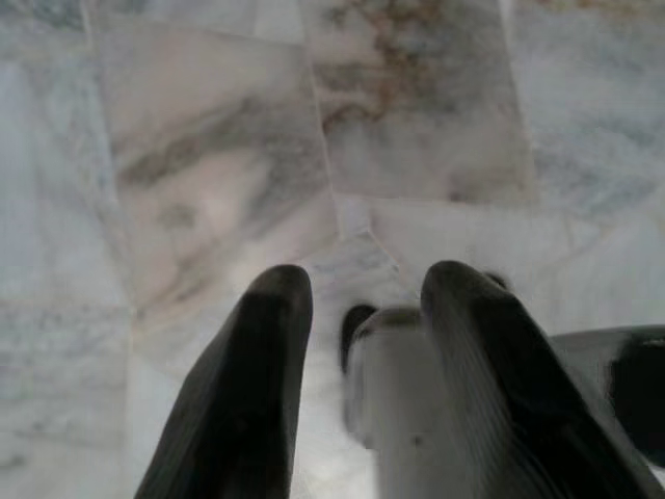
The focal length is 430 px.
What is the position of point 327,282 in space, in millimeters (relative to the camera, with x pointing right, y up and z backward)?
(-14, -46, -643)

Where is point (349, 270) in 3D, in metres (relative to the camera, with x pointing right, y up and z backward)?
(0.019, -0.029, -0.645)

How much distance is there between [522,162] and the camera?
2.196 ft

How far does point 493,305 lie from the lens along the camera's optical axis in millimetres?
73

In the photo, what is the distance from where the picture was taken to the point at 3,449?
0.612 meters

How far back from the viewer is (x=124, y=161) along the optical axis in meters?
0.631

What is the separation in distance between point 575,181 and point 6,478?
3.185 feet

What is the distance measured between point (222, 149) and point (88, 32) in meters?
0.271

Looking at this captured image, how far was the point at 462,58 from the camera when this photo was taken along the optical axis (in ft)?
2.201

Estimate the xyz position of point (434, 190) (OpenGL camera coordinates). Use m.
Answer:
(0.152, 0.095, -0.657)

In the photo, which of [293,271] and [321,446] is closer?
[293,271]

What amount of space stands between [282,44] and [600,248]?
0.600m

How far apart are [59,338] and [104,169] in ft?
0.847

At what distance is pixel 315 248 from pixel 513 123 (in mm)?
376

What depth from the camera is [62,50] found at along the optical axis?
24.84 inches

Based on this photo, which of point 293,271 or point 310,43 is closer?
point 293,271

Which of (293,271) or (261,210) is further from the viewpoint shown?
(261,210)

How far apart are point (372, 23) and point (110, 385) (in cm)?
68.4

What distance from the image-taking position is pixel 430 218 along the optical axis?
655 mm

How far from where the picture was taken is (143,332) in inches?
24.61

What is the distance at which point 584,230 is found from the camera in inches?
26.47
